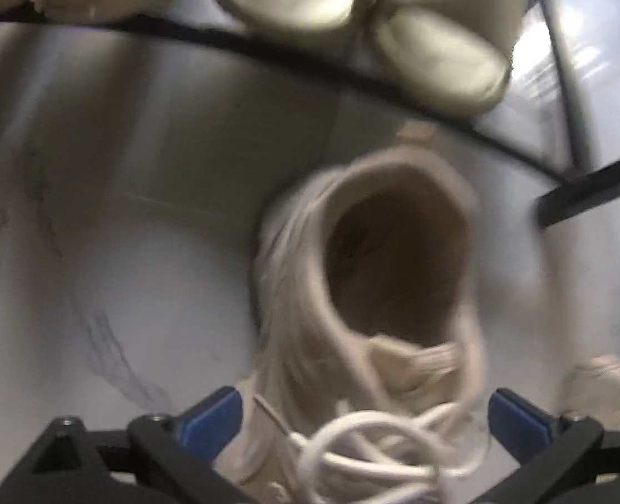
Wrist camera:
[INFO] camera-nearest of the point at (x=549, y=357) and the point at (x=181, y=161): the point at (x=181, y=161)
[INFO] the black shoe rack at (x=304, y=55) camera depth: 199 millimeters
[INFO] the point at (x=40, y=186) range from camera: 191 millimeters
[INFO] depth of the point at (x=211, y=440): 110 millimeters
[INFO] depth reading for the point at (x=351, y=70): 205 millimeters
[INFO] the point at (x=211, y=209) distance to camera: 218 millimeters
